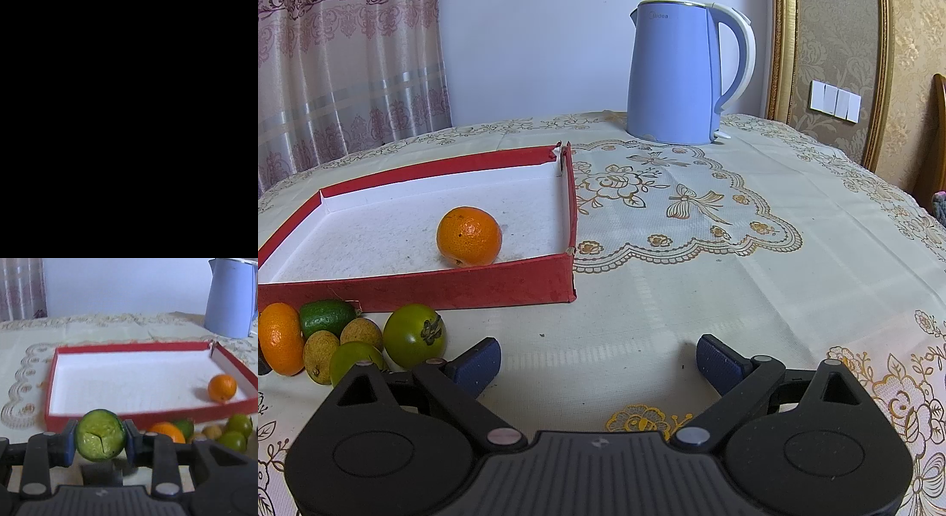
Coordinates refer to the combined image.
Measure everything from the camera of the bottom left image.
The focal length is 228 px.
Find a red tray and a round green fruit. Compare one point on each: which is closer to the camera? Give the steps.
Red tray: pixel (168, 414), depth ~ 24.2 cm
Round green fruit: pixel (101, 439), depth ~ 12.1 cm
Compare the depths: 12.1 < 24.2
Answer: round green fruit
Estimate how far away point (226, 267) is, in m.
0.512
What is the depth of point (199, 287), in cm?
109.0
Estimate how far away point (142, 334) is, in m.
0.556
